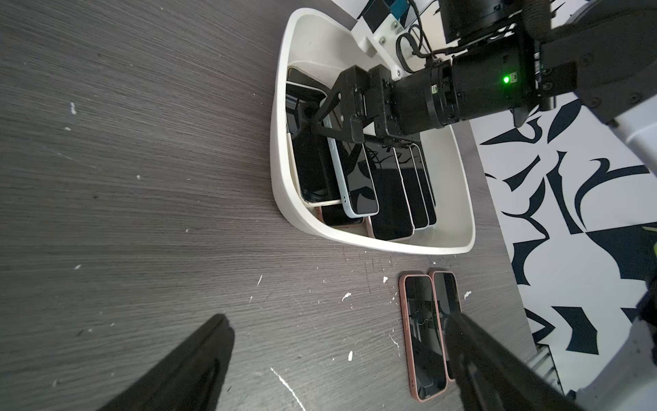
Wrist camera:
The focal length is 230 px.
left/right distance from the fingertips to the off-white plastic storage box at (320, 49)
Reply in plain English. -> Laterally, the off-white plastic storage box at (320, 49) lies away from the gripper tips by 1.9 cm to the left.
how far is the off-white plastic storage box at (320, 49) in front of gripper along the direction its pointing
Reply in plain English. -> The fingertips would come level with the off-white plastic storage box at (320, 49) after a forward move of 32.3 cm.
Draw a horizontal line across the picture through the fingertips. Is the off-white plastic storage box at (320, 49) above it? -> Yes.
